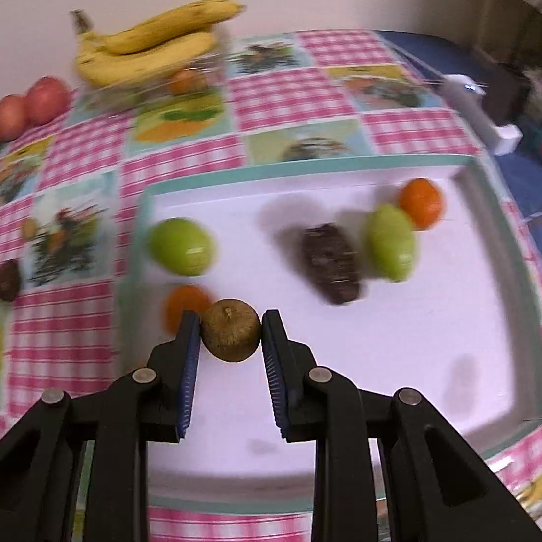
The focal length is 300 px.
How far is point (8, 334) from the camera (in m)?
0.226
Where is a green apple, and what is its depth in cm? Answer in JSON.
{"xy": [182, 246], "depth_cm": 19.4}
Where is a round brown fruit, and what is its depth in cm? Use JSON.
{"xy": [231, 329], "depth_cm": 11.2}
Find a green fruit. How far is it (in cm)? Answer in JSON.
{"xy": [390, 242], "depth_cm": 16.9}
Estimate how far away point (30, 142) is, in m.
0.378
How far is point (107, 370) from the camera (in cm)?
19.8
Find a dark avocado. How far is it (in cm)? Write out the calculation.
Position in the image: (332, 263)
Opposite edges: (312, 227), (349, 302)
Apparent span = √((349 - 312)² + (302 - 227)²) = 84 px
True span ≈ 5.3 cm
Depth = focal length × true span / apparent span = 300 × 5.3 / 84 = 18.9 cm
